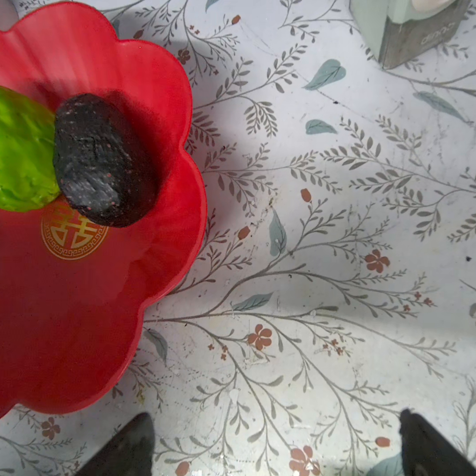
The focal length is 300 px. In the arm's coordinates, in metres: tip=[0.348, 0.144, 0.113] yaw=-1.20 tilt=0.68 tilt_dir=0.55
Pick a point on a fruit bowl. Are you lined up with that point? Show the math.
Fruit bowl: at (8, 301)
Spot straight below the gripper: (299, 376)
Offset right in the image ≈ -0.216 m
Offset up in the image ≈ 0.048 m
Image right, in the arm's axes = (cos(yaw), sin(yaw)) = (cos(-1.20), sin(-1.20)) = (0.362, -0.932)
Image up, in the arm's axes = (-sin(yaw), cos(yaw)) = (0.932, 0.362)
Move = offset right · image right + offset up · image up = -0.216 · (0.362, -0.932) + 0.048 · (0.932, 0.362) = (-0.033, 0.219) m
New position = tip + move = (0.348, 0.144) + (-0.033, 0.219) = (0.315, 0.363) m
Length of the move = √((-0.033)² + 0.219²) = 0.221 m
Lined up (within 0.02 m)? 0.221 ≥ 0.02, so no
